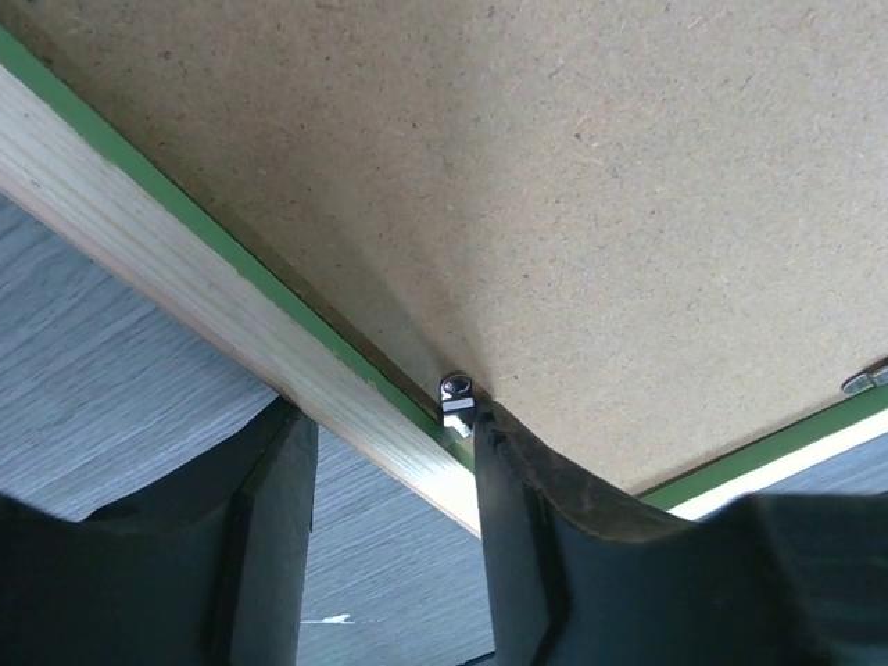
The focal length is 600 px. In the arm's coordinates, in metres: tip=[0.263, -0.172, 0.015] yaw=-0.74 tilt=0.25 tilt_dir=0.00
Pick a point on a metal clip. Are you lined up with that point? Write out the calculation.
Metal clip: at (883, 373)
Going straight down, the gripper lands at: (397, 407)
Error right in the picture ≈ 0.155 m
Error up in the picture ≈ -0.017 m, after correcting for the viewing angle (in raw pixels, the point is above the landing spot)
Picture right, in the arm's axes = (cos(yaw), sin(yaw)) = (cos(-0.74), sin(-0.74)) = (0.738, -0.674)
Picture up, in the arm's axes = (-sin(yaw), cos(yaw)) = (0.674, 0.738)
Move = error right × picture right + error up × picture up = 0.155 × (0.738, -0.674) + (-0.017) × (0.674, 0.738) = (0.103, -0.117) m
Target = tip + move = (0.263, -0.172) + (0.103, -0.117) = (0.366, -0.289) m
Distance to move = √(0.103² + (-0.117)²) = 0.156 m
Lined up (within 0.02 m)? 0.156 ≥ 0.02, so no
